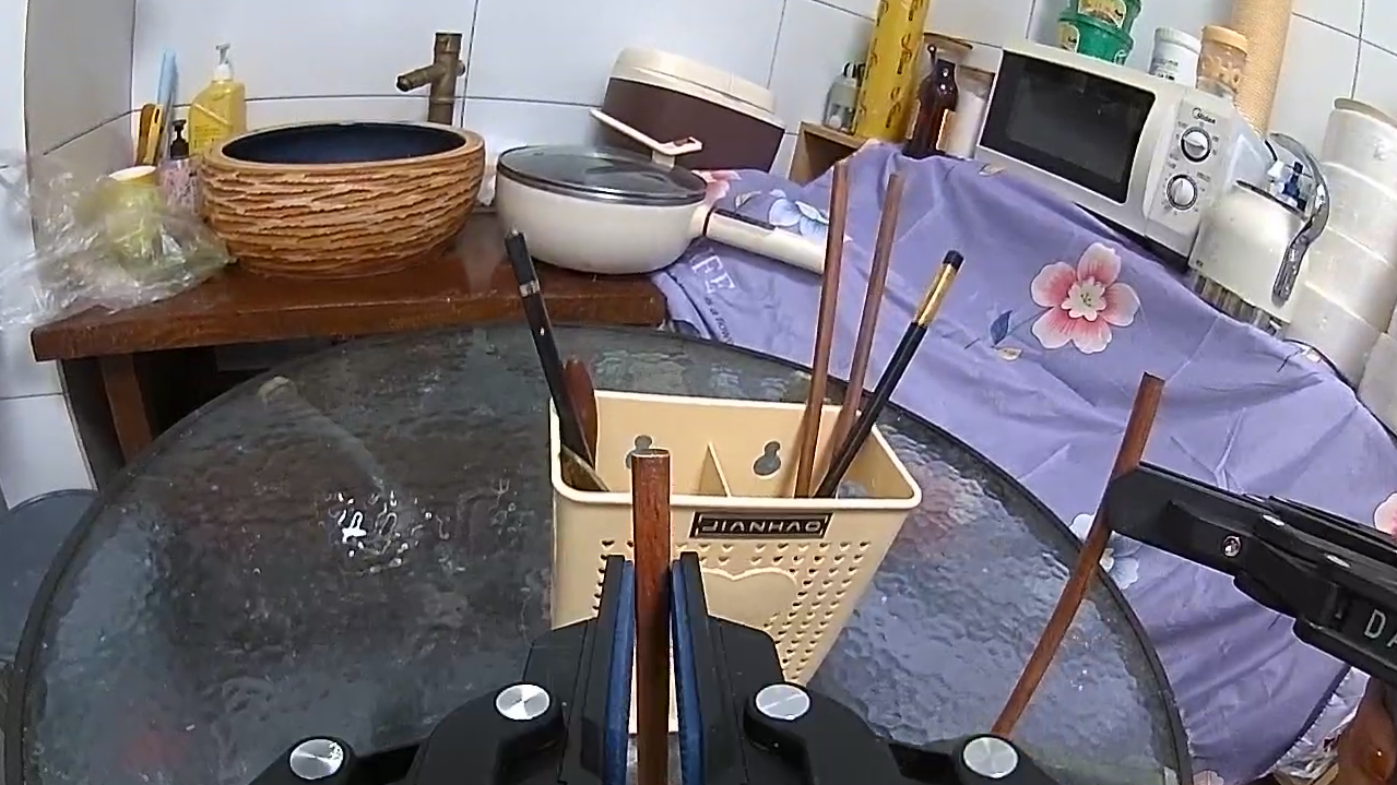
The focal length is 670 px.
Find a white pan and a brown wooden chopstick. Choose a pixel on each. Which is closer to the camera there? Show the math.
White pan: at (588, 210), depth ≈ 75.9 cm
Brown wooden chopstick: at (1146, 402), depth ≈ 14.5 cm
Comparison: 14.5 < 75.9
Closer to the camera: brown wooden chopstick
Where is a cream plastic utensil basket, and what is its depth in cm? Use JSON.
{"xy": [788, 570], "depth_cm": 25.3}
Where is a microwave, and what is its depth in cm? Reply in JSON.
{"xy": [1146, 151], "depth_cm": 72.3}
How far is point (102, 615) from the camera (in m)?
0.28
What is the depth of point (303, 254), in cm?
66.9
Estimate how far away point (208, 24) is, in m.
0.76
